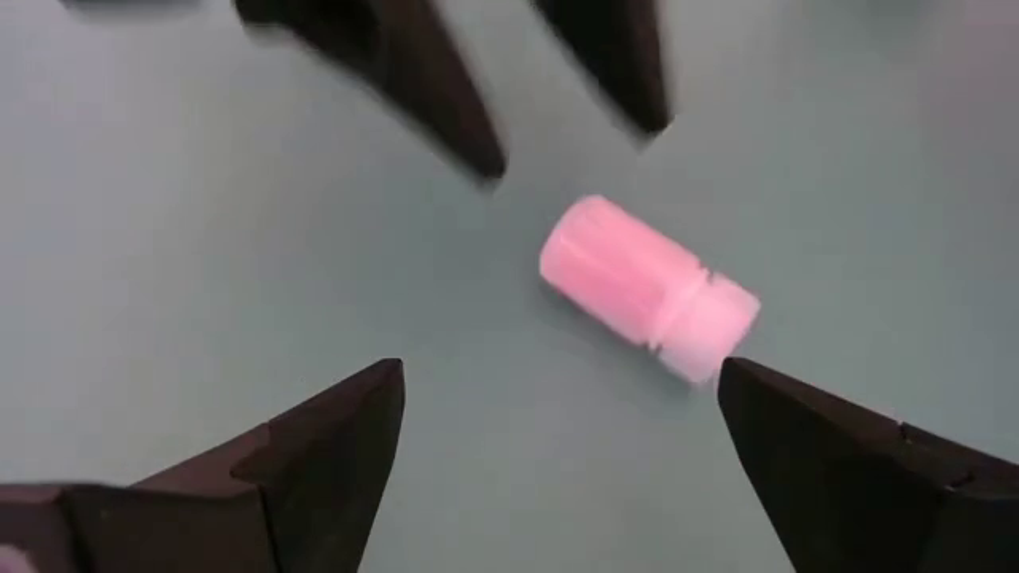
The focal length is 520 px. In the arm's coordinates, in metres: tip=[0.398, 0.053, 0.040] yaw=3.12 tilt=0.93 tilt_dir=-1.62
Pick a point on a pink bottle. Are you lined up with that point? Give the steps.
Pink bottle: at (634, 279)
Spot straight below the gripper: (541, 446)
Offset right in the picture ≈ 0.027 m
Offset up in the picture ≈ 0.043 m
Picture right, in the arm's axes = (cos(yaw), sin(yaw)) = (cos(3.12), sin(3.12)) = (-1.000, 0.022)
Picture up, in the arm's axes = (-sin(yaw), cos(yaw)) = (-0.022, -1.000)
Move = offset right × picture right + offset up × picture up = 0.027 × (-1.000, 0.022) + 0.043 × (-0.022, -1.000) = (-0.028, -0.042) m
Target = tip + move = (0.398, 0.053) + (-0.028, -0.042) = (0.370, 0.011) m
Length of the move = √((-0.028)² + (-0.042)²) = 0.050 m
Lined up (within 0.02 m)? 0.050 ≥ 0.02, so no
